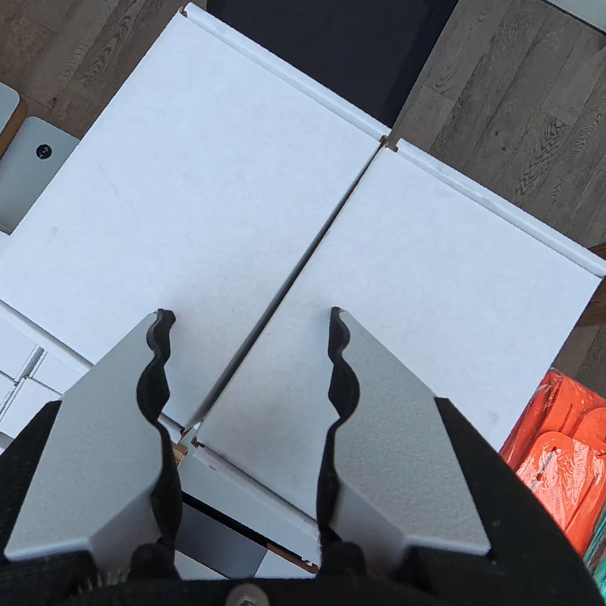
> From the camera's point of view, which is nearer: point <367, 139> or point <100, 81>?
point <367, 139>
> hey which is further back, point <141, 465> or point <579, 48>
point <579, 48>
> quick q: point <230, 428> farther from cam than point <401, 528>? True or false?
true
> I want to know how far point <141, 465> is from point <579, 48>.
254.4 cm
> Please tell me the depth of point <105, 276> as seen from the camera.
14.8 cm
